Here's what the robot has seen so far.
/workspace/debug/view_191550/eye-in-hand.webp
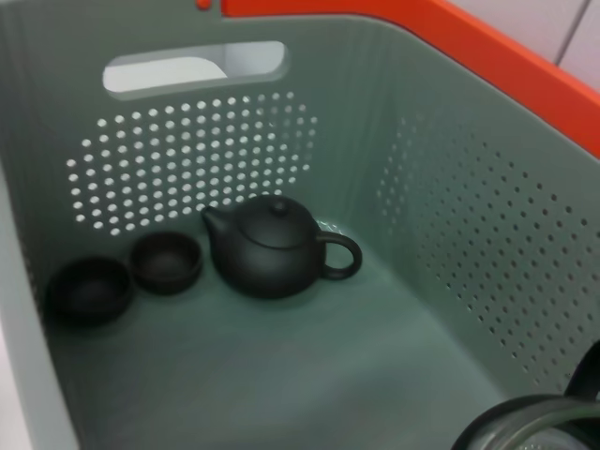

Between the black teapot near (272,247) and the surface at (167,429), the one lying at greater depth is the black teapot near (272,247).
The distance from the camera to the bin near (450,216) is 36.1 cm.
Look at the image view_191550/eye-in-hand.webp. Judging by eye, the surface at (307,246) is 37.6 cm from the camera.
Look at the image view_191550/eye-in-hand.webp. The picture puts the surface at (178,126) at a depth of 35.0 cm.
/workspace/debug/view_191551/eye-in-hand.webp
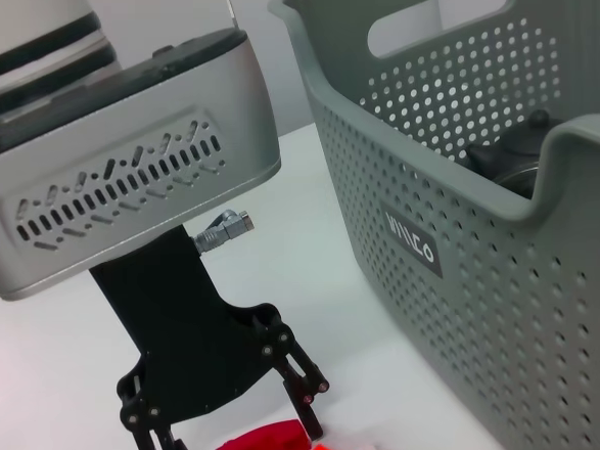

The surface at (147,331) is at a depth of 25.6 cm.
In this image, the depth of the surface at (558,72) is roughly 47.0 cm.
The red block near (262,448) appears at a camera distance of 32.4 cm.
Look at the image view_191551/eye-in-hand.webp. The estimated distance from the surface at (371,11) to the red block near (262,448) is 28.0 cm.
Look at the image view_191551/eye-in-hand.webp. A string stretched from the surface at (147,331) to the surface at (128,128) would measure 9.9 cm.
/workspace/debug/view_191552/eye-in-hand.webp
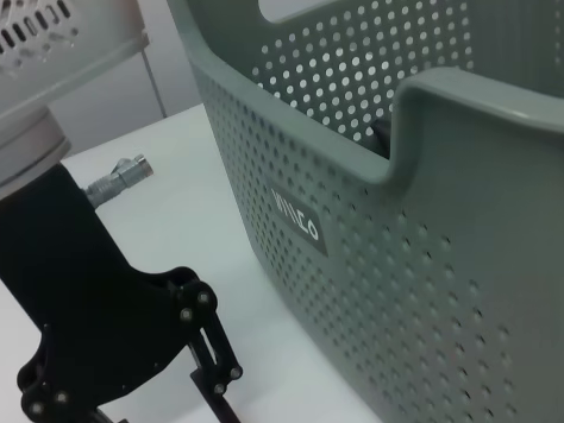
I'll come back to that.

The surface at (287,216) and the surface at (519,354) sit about 14.5 cm from each other.
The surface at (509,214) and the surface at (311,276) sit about 16.2 cm from each other.
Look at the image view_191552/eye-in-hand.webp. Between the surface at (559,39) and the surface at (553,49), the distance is 0.8 cm.
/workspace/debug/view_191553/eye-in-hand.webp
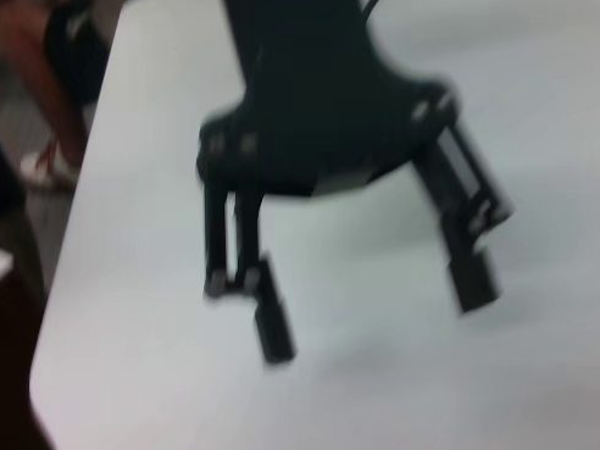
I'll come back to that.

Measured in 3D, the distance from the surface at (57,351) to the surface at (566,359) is 23.2 cm.
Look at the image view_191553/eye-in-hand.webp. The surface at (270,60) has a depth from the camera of 24.1 cm.
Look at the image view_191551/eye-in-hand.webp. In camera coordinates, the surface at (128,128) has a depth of 19.1 cm.
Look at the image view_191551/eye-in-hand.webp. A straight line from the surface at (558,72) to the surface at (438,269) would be 27.3 cm long.
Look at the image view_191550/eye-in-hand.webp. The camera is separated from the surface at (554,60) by 30.9 cm.
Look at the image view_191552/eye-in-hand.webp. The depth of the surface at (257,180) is 34.8 cm.
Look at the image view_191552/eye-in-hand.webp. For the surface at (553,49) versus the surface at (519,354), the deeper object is the surface at (553,49).
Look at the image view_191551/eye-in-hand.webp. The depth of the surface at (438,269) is 27.2 cm.
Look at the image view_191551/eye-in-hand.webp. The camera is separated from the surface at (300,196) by 57.9 cm.
